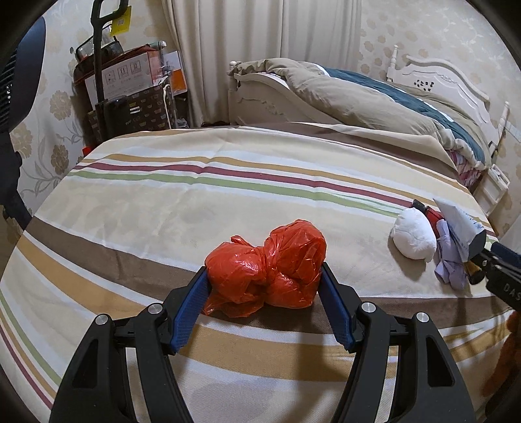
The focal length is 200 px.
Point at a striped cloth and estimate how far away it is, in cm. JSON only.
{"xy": [131, 224], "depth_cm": 15.8}
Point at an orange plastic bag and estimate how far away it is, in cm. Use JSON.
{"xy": [279, 273], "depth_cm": 10.0}
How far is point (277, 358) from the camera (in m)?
0.10
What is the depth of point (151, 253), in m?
0.14
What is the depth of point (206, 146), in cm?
25.0
